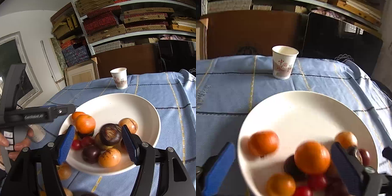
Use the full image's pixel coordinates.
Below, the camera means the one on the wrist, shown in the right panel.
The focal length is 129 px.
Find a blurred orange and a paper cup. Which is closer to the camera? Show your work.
Blurred orange: pixel (263, 142), depth ≈ 17.4 cm
Paper cup: pixel (284, 62), depth ≈ 32.7 cm
Compare the depths: 17.4 < 32.7
Closer: blurred orange
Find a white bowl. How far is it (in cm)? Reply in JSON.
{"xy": [305, 113], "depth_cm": 27.5}
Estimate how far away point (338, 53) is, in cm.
108.7
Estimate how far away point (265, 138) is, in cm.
17.7
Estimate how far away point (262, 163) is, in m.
0.188
